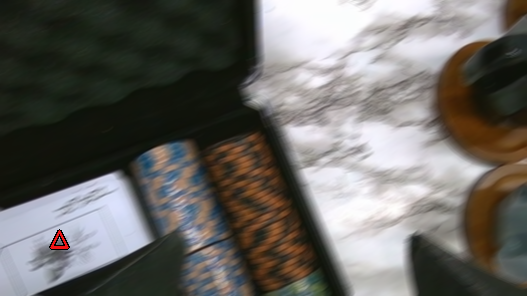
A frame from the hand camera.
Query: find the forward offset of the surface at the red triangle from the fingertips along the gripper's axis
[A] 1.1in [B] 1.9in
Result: B
